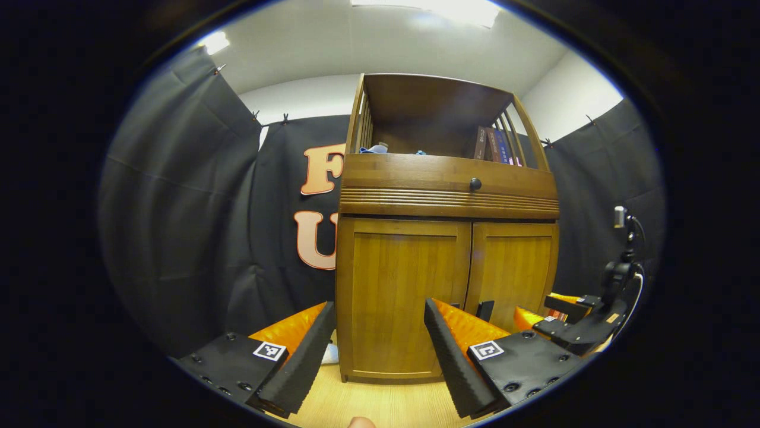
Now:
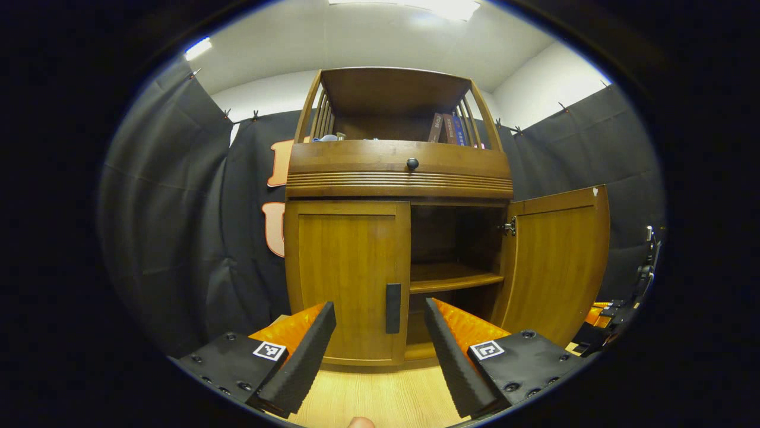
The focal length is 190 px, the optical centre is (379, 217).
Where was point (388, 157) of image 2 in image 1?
[449, 176]
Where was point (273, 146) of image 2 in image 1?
[306, 152]
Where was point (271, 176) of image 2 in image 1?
[305, 183]
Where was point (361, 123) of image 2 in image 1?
[399, 132]
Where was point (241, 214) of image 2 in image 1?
[271, 221]
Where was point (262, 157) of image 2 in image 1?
[294, 162]
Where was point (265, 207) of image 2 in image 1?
[297, 215]
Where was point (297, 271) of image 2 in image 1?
[349, 291]
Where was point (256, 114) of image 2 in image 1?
[286, 117]
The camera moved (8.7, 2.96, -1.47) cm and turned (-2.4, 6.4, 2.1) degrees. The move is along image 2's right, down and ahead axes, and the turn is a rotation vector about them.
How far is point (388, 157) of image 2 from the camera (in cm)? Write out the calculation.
Same point in image 1: (449, 176)
Lens distortion: too large to triangulate
Depth by eye ≈ 41.5 cm
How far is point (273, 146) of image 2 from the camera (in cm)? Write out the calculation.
Same point in image 1: (306, 152)
Lens distortion: too large to triangulate
Depth by eye ≈ 93.1 cm
